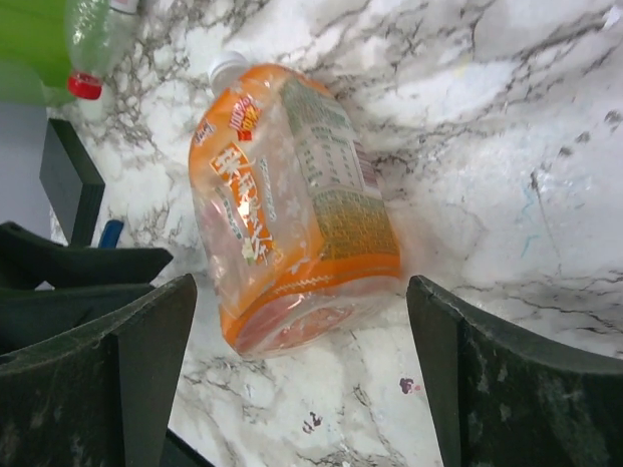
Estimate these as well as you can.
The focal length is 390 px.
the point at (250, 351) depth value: 20.1 cm
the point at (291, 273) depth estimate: 17.1 cm
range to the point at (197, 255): 34.5 cm
